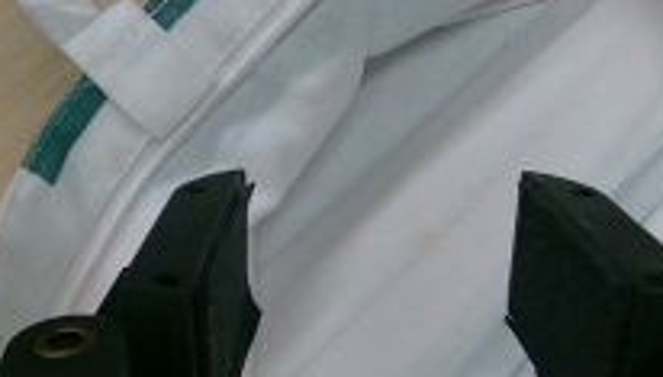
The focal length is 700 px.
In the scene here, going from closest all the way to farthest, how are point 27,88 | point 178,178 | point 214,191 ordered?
1. point 214,191
2. point 178,178
3. point 27,88

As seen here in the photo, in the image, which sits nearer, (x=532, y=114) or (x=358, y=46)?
(x=358, y=46)

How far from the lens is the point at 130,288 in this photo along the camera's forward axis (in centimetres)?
8.1

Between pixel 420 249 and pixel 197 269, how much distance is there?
16.1 cm

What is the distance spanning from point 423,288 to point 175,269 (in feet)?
0.52

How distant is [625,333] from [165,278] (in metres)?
0.05

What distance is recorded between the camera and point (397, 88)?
271 millimetres

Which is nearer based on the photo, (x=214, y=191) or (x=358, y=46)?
(x=214, y=191)

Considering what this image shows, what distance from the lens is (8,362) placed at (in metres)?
0.07

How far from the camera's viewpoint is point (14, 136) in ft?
0.95

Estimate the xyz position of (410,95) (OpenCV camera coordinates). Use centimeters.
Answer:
(3.0, -3.5, 26.9)

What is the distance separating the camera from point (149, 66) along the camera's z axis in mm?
195

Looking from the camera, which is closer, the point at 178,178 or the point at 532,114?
the point at 178,178

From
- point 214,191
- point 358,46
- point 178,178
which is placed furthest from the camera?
point 358,46

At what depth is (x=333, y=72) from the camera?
22.0 cm

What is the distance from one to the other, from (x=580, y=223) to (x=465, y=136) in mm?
167

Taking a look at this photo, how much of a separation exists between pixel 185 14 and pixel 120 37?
1.9cm

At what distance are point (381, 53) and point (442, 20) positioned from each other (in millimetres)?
30

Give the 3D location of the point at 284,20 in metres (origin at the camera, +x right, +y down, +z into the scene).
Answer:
(-0.014, -0.048, 0.205)

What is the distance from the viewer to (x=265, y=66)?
0.683 feet

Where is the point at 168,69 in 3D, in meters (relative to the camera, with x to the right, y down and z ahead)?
(-0.045, -0.033, 0.196)

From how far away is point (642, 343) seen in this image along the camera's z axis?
7.8 cm

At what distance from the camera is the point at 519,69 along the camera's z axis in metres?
0.27
